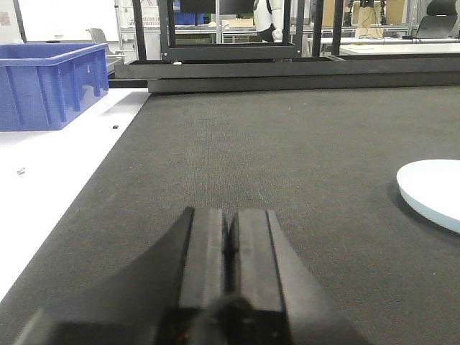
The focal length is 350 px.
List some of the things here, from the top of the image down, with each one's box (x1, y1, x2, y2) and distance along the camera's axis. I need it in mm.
blue plastic bin: [0, 43, 109, 132]; 801 mm
white plate: [397, 160, 460, 233]; 440 mm

